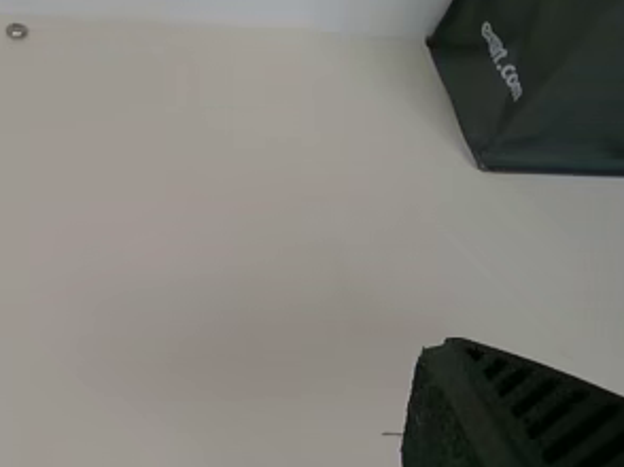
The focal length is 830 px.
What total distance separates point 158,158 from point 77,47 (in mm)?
104

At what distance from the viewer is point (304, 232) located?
52.3 centimetres

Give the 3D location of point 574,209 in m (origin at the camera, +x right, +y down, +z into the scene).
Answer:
(0.178, -0.016, 0.614)

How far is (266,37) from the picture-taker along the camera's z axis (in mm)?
614

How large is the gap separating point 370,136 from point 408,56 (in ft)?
0.317

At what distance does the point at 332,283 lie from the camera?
0.507m

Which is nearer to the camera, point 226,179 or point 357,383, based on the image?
point 357,383

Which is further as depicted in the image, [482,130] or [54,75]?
[482,130]

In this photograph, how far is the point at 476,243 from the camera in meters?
0.565

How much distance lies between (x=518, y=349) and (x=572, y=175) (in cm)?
16.5

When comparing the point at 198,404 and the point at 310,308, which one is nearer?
the point at 198,404

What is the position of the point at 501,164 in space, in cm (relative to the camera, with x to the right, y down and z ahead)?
(12.8, -4.7, 60.9)

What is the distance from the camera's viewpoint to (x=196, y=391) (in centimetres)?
43.6

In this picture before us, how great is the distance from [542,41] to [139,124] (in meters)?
0.261

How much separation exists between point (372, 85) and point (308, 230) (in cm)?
14.8

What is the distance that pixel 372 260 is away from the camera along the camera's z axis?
528 mm

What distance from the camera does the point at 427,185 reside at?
0.581 metres

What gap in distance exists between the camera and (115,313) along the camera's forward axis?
17.54 inches

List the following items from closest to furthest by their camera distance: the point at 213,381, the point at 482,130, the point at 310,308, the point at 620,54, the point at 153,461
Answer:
the point at 153,461 < the point at 213,381 < the point at 310,308 < the point at 620,54 < the point at 482,130

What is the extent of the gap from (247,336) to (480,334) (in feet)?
0.489

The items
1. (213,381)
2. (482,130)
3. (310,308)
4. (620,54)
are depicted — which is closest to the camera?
(213,381)

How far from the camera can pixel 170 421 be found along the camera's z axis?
0.421 m

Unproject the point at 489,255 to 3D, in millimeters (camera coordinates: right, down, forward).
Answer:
(112, 15, 563)
